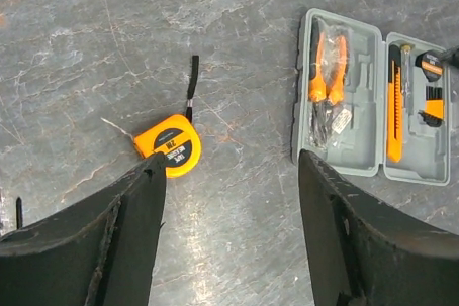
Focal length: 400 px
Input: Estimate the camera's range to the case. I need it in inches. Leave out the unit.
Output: 20.1
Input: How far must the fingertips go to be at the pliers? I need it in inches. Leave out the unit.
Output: 14.1
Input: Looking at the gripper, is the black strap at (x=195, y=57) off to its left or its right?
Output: left
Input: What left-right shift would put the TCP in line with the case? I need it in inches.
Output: 6.4 to the right
